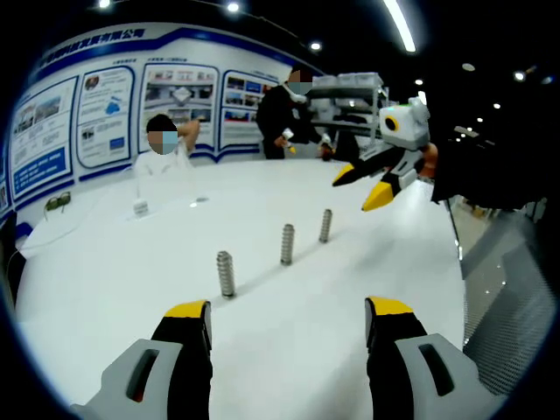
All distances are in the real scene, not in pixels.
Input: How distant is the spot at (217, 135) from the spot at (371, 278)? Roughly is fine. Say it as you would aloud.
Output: Two thousand three hundred twenty millimetres.
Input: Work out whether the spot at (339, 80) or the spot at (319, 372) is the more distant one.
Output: The spot at (339, 80).
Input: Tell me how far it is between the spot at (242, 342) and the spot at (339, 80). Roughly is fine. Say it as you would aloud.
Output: Two thousand eight hundred sixty-nine millimetres.
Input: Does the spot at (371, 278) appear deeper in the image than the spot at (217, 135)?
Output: No.
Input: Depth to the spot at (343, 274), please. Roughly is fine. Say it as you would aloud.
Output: Two hundred thirty-four millimetres.
